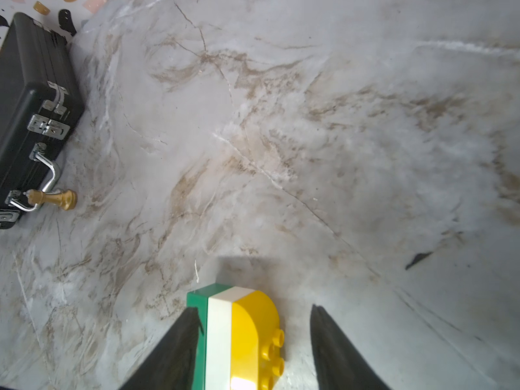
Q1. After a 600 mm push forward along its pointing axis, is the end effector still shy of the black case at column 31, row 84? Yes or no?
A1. no

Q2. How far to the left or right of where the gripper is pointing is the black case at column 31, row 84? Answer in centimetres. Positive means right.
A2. -29.7

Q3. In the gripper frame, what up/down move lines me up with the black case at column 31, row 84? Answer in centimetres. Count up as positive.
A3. 8.0

